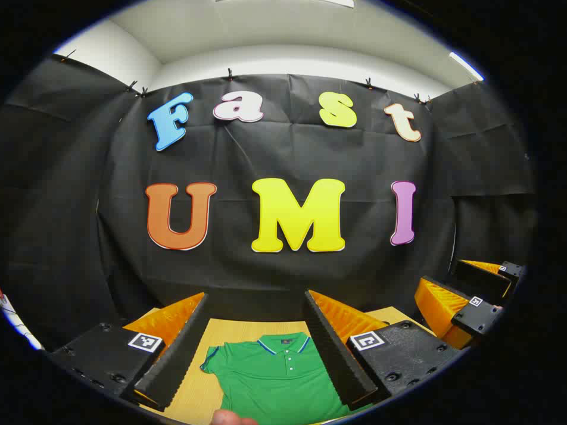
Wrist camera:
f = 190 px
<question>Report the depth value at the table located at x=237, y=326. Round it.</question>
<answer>~58 cm</answer>
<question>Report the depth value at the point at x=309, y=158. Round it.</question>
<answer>~67 cm</answer>
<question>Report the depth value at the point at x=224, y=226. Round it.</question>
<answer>~64 cm</answer>
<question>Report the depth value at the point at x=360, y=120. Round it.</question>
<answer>~72 cm</answer>
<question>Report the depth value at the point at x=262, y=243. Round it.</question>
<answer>~63 cm</answer>
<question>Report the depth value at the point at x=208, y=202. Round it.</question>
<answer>~65 cm</answer>
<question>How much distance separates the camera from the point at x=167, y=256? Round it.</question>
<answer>~60 cm</answer>
